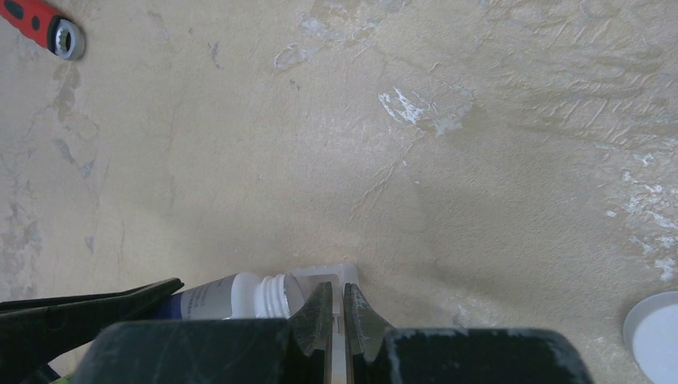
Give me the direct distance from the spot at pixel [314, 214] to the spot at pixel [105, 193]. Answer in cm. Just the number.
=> 22.2
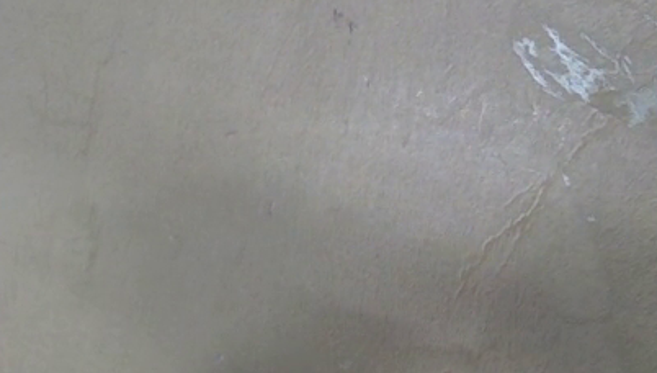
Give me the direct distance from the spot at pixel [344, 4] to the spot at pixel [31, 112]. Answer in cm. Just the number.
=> 15.3
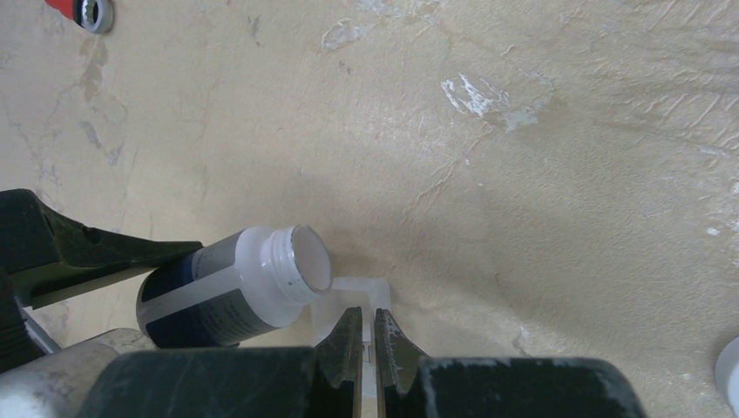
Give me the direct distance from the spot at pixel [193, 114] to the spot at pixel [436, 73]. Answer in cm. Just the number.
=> 17.9
